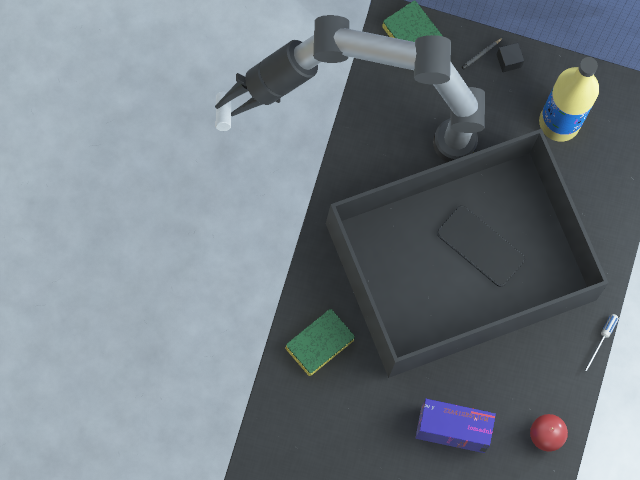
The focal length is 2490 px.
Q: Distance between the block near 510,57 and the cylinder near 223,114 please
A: about 0.5 meters
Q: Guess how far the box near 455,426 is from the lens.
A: about 4.3 meters
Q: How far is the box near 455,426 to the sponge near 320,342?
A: about 0.3 meters
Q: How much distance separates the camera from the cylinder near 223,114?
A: about 4.3 meters
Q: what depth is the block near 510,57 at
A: about 4.5 meters
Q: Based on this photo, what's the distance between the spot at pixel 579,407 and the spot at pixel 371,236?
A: about 0.5 meters
